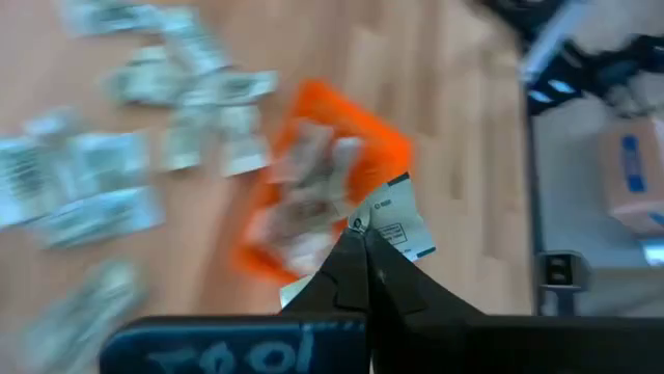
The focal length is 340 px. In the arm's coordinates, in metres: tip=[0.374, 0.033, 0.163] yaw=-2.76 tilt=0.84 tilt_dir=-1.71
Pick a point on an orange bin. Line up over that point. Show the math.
Orange bin: pixel (311, 198)
Spot straight below the gripper: (240, 285)
Offset right in the image ≈ 0.049 m
Offset up in the image ≈ 0.070 m
Image right, in the arm's axes = (cos(yaw), sin(yaw)) = (cos(-2.76), sin(-2.76)) = (-0.928, -0.372)
Image up, in the arm's axes = (-sin(yaw), cos(yaw)) = (0.372, -0.928)
Move = offset right · image right + offset up · image up = 0.049 · (-0.928, -0.372) + 0.070 · (0.372, -0.928) = (-0.019, -0.083) m
New position = tip + move = (0.374, 0.033) + (-0.019, -0.083) = (0.355, -0.050) m
Length of the move = √((-0.019)² + (-0.083)²) = 0.085 m
Lined up already (within 0.02 m)? 0.085 ≥ 0.02, so no
